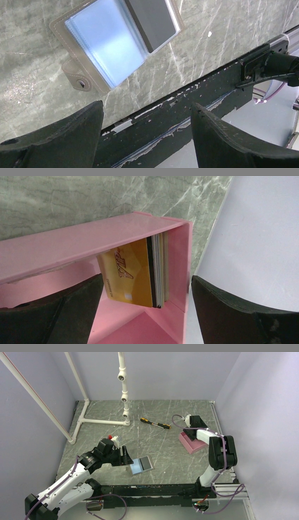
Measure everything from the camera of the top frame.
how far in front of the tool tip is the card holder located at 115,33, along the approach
111 millimetres forward.
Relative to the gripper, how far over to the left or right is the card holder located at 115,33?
Estimate: 40 millimetres to the left.
